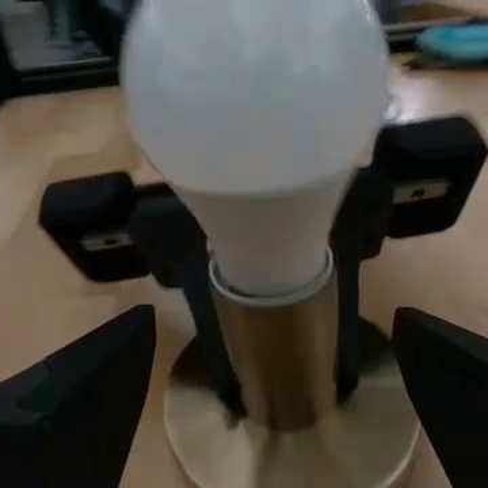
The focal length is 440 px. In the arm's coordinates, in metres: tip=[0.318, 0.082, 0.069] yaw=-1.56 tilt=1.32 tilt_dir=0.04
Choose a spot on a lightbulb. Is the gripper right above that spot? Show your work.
Lightbulb: at (255, 122)
Where the gripper would land: (286, 478)
Offset right in the picture ≈ -0.001 m
Offset up in the picture ≈ 0.005 m
Picture right, in the arm's axes = (cos(yaw), sin(yaw)) = (cos(-1.56), sin(-1.56)) = (0.011, -1.000)
Picture up, in the arm's axes = (-sin(yaw), cos(yaw)) = (1.000, 0.011)
Move = offset right * picture right + offset up * picture up = -0.001 * (0.011, -1.000) + 0.005 * (1.000, 0.011) = (0.005, 0.001) m
Target = tip + move = (0.318, 0.082) + (0.005, 0.001) = (0.323, 0.083) m
Length of the move = sqrt(0.005^2 + 0.001^2) = 0.005 m
Lined up (within 0.02 m)? 0.005 < 0.02, so yes
